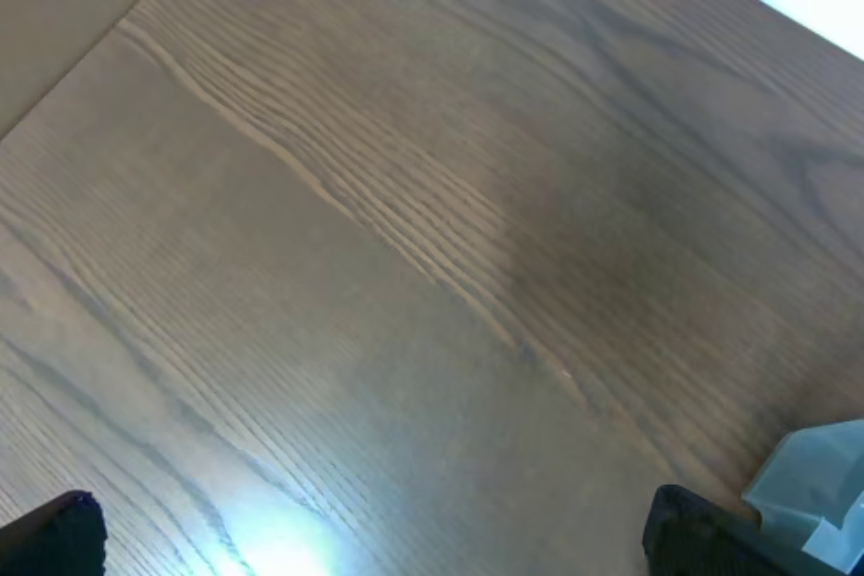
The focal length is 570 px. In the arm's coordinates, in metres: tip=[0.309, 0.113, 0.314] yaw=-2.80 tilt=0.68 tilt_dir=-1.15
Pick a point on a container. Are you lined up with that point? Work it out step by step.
Container: at (850, 492)
Where the gripper would land if lowered straight down: (387, 462)
Offset right in the image ≈ 0.230 m
Offset up in the image ≈ -0.011 m
Image right, in the arm's axes = (cos(yaw), sin(yaw)) = (cos(-2.80), sin(-2.80)) = (-0.942, -0.335)
Image up, in the arm's axes = (-sin(yaw), cos(yaw)) = (0.335, -0.942)
Move = offset right * image right + offset up * image up = 0.230 * (-0.942, -0.335) + (-0.011) * (0.335, -0.942) = (-0.220, -0.067) m
Goal = tip + move = (0.309, 0.113) + (-0.220, -0.067) = (0.089, 0.046) m
Length of the move = sqrt((-0.220)^2 + (-0.067)^2) = 0.230 m
Lined up (within 0.02 m)? 0.230 >= 0.02, so no
